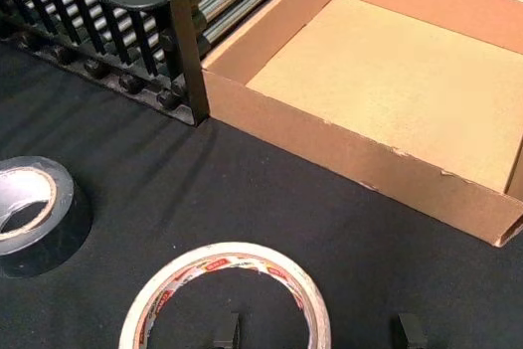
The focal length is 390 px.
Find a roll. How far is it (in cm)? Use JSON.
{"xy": [38, 220], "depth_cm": 18.3}
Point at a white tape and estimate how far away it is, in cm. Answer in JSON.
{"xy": [219, 257], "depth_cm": 19.9}
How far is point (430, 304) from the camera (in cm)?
19.4
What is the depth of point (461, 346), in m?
0.18
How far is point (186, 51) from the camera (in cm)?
21.4
